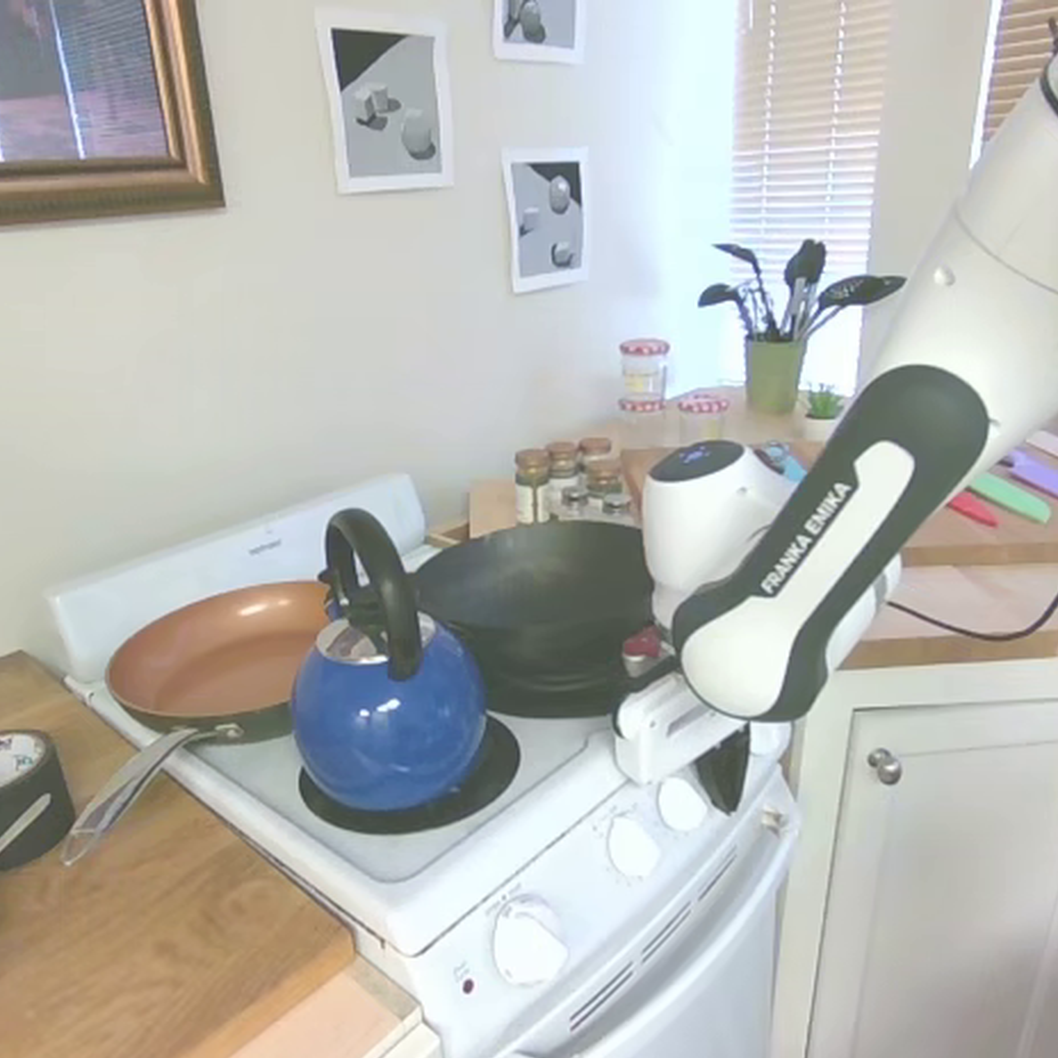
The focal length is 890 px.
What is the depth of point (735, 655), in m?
0.53
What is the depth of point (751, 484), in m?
0.61
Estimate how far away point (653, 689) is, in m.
0.69
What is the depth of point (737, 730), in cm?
75.7
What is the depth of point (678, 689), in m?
0.69
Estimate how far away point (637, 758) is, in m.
0.69
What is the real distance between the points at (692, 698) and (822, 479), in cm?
27.8
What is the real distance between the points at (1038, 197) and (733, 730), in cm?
48.0
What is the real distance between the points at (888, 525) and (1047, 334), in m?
0.11
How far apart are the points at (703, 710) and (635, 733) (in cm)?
6.8
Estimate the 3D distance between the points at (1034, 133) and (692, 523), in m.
0.30
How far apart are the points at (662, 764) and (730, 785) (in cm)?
11.0
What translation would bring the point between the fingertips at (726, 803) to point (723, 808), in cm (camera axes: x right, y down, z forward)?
-0.6, 0.0, -1.3
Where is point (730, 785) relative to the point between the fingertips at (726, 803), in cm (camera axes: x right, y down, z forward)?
-0.4, -2.3, -2.6
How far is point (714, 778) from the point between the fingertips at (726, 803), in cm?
5.2
